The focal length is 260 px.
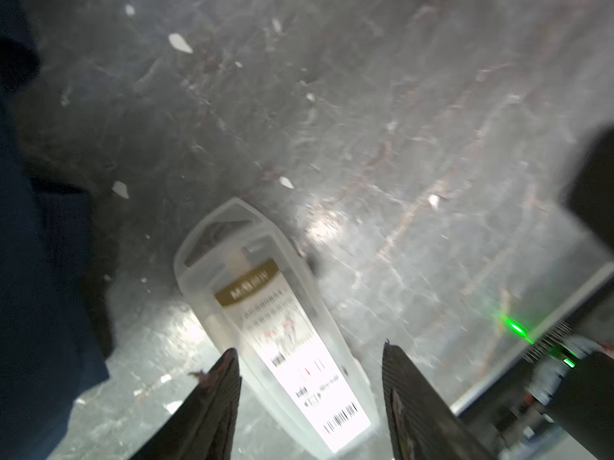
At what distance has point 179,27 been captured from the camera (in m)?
0.08

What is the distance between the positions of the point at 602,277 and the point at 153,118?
0.30 meters

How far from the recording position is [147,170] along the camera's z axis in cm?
9.1

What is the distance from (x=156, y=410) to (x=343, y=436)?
0.290 ft

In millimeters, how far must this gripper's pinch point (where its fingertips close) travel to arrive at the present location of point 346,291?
43

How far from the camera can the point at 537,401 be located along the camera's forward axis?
0.669 ft

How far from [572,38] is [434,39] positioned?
8.3 cm

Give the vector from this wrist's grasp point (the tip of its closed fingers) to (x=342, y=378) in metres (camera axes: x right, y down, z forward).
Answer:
(0.014, 0.014, 0.021)

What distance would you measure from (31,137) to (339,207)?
106 millimetres

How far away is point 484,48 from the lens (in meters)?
0.11

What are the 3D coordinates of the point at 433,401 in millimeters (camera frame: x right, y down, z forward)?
(29, 37, 60)

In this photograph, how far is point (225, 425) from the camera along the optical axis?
8.2cm

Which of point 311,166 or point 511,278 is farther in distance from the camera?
point 511,278

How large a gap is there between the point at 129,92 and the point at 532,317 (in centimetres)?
25.9

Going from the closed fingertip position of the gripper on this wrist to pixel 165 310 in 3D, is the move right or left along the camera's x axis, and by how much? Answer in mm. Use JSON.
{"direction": "left", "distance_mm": 59}

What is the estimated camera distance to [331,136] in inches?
4.13

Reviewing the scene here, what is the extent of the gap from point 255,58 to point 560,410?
277 millimetres

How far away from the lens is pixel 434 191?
127mm

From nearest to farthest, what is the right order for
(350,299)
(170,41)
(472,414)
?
1. (170,41)
2. (350,299)
3. (472,414)

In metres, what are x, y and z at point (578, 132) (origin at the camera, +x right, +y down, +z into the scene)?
(0.157, -0.053, 0.143)

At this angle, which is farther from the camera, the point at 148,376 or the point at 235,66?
the point at 148,376

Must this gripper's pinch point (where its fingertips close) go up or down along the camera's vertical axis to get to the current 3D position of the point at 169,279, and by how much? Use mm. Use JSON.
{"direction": "up", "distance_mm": 29}

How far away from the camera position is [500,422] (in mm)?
198

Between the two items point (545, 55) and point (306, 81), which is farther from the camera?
point (545, 55)

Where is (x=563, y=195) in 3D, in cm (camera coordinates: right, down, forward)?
(16.0, -2.0, 15.5)

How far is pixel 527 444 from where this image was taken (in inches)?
8.83

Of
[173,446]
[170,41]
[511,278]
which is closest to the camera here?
[173,446]
